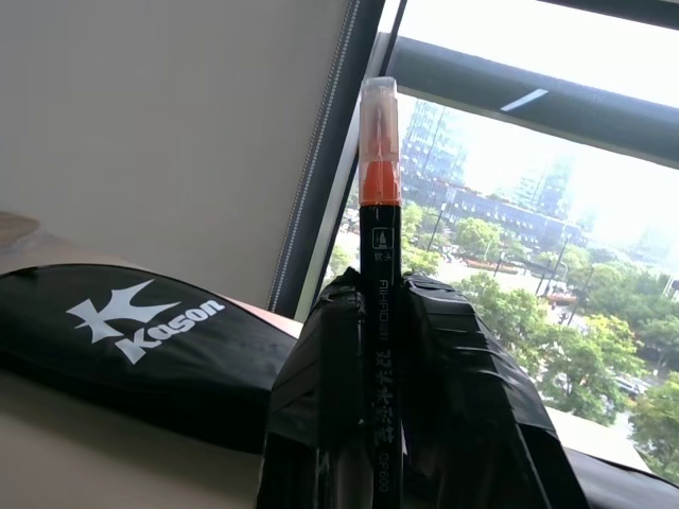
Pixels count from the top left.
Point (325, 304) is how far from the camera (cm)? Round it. Its depth is about 8cm.
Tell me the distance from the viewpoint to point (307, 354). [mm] Looks like 68mm.
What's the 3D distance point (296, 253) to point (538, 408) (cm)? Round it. approx 68cm
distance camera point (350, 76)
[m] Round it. About 0.69m.
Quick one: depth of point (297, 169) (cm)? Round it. Roughly 72cm from the viewpoint.
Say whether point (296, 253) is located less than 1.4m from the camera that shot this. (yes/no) yes
